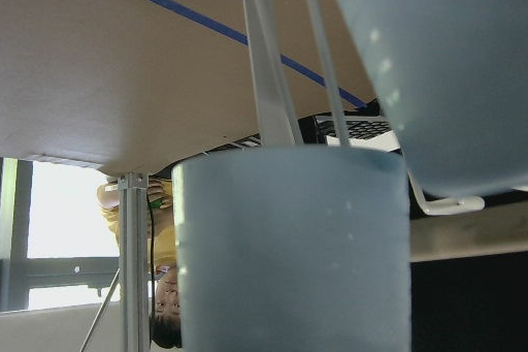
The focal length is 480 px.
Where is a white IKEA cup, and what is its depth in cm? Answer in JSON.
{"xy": [293, 233], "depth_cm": 10.5}
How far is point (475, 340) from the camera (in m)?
0.49
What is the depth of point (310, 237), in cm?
10.5
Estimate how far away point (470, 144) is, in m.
0.09
